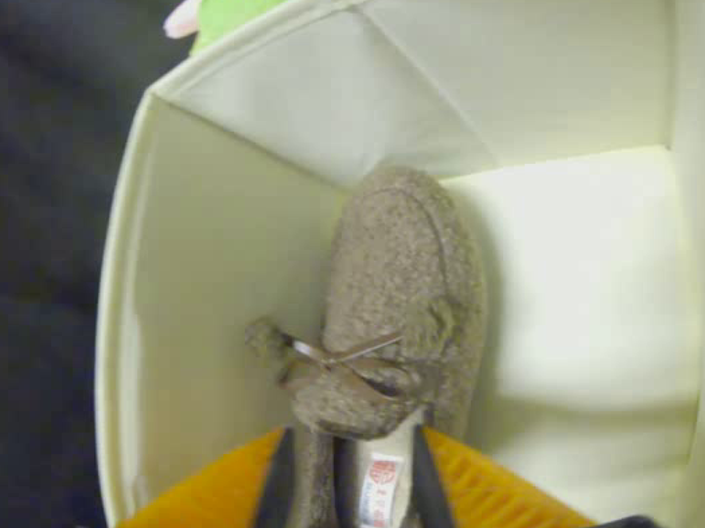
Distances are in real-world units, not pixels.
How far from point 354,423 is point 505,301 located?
0.347 feet

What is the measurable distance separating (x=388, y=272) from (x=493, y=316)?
66 millimetres

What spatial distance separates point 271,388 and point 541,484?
0.449 feet

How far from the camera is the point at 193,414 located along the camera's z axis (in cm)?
15.8

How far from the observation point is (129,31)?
0.62 m

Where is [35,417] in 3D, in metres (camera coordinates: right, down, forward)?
(-0.385, 0.211, 0.402)

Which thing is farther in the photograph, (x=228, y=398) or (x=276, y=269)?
(x=276, y=269)

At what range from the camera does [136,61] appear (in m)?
0.66

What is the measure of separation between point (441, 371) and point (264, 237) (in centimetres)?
10.8

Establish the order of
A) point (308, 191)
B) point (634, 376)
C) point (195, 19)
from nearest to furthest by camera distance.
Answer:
1. point (634, 376)
2. point (308, 191)
3. point (195, 19)

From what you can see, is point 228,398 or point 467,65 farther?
point 228,398

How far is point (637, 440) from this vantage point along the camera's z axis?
0.15 m

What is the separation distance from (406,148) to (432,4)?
0.334ft

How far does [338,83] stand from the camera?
15.8cm

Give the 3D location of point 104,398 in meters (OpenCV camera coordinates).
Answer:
(-0.089, 0.055, 0.134)

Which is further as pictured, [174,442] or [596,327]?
[596,327]

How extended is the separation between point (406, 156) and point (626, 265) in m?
0.12

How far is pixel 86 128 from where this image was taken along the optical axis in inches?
23.62

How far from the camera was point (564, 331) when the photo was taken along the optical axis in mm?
186

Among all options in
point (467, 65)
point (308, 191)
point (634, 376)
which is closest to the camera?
point (467, 65)

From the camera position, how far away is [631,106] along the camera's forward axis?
14.9cm

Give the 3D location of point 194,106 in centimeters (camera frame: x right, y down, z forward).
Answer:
(-7.0, -7.9, 17.5)

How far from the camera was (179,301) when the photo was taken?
0.541ft
